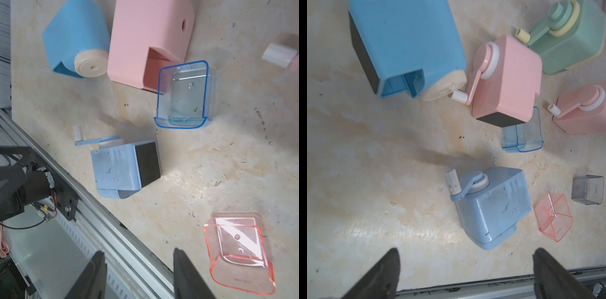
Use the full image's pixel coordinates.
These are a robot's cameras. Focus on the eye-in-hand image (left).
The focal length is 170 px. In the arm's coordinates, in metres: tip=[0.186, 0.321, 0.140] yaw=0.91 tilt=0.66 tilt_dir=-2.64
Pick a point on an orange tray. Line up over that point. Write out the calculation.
Orange tray: pixel (241, 254)
Where the gripper would land: (204, 185)
Gap right in the picture ≈ 0.046 m
Gap up in the picture ≈ -0.066 m
Picture right, in the arm's axes = (cos(yaw), sin(yaw)) = (cos(0.91), sin(0.91)) = (0.614, 0.790)
Picture up, in the arm's axes = (-sin(yaw), cos(yaw)) = (-0.790, 0.614)
Move = gap right × picture right + gap up × picture up = 0.046 × (0.614, 0.790) + (-0.066) × (-0.790, 0.614) = (0.080, -0.004) m
New position = tip + move = (0.186, 0.321) + (0.080, -0.004) = (0.266, 0.317) m
Distance to move = √(0.080² + (-0.004)²) = 0.080 m
Lined up before the move (within 0.02 m)? 0.080 ≥ 0.02, so no
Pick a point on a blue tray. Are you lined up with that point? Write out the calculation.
Blue tray: pixel (184, 95)
Where the gripper would land: (204, 185)
Gap right in the picture ≈ -0.029 m
Gap up in the picture ≈ 0.094 m
Picture right, in the arm's axes = (cos(yaw), sin(yaw)) = (cos(0.91), sin(0.91)) = (0.614, 0.790)
Picture up, in the arm's axes = (-sin(yaw), cos(yaw)) = (-0.790, 0.614)
Move = gap right × picture right + gap up × picture up = -0.029 × (0.614, 0.790) + 0.094 × (-0.790, 0.614) = (-0.092, 0.035) m
New position = tip + move = (0.186, 0.321) + (-0.092, 0.035) = (0.094, 0.356) m
Distance to move = √((-0.092)² + 0.035²) = 0.098 m
Lined up (within 0.02 m)? 0.098 ≥ 0.02, so no
